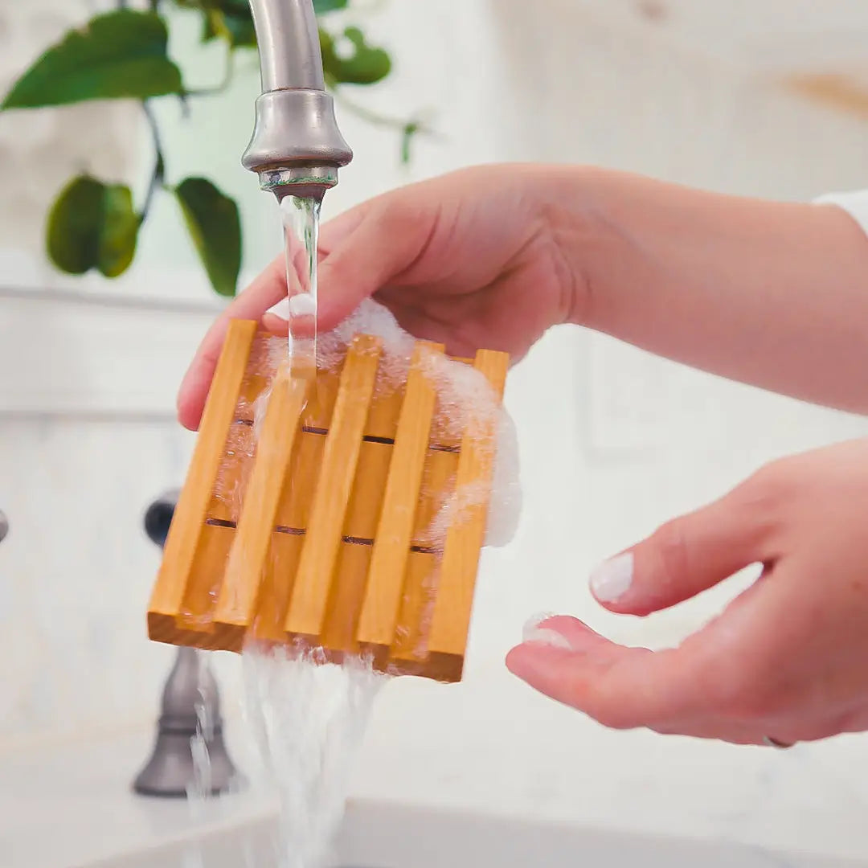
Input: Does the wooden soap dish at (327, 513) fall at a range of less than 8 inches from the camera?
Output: No.
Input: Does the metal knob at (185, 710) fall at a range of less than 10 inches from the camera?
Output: No.
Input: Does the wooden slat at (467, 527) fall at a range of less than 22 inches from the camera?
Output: Yes.
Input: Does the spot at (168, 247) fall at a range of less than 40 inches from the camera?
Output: Yes.
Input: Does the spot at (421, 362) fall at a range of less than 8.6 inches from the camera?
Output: No.
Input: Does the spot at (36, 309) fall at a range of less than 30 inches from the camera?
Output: Yes.
